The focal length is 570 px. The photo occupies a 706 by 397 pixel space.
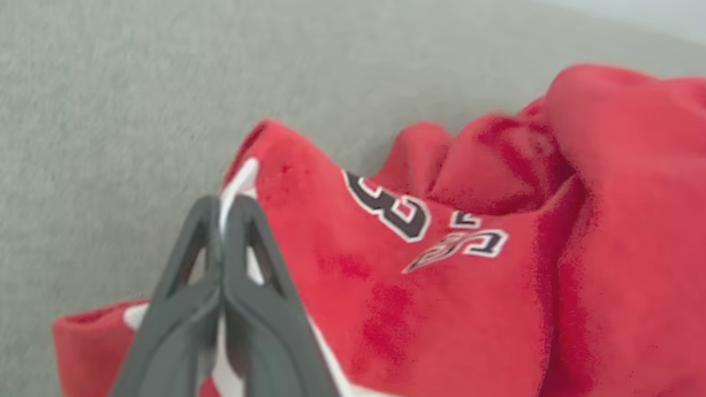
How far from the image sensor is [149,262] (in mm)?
169

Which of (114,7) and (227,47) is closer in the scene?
(114,7)

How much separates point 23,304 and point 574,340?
14.1cm

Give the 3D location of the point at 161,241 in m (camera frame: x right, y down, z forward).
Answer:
(-0.061, 0.014, 0.174)

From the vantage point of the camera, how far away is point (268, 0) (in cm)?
26.1

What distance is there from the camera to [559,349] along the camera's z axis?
0.153 m

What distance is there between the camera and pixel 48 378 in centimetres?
14.0

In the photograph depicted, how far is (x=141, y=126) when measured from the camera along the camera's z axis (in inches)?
7.36

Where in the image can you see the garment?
(515, 310)

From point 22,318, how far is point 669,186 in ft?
0.562

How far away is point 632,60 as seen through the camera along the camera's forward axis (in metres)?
0.449

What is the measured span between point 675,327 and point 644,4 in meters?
0.675

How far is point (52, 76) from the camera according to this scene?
176 mm

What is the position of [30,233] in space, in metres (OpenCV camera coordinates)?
(-0.094, 0.011, 0.151)

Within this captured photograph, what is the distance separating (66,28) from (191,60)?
50 mm

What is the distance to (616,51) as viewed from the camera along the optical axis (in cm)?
44.3

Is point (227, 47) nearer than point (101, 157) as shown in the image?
No

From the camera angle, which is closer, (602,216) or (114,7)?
(602,216)
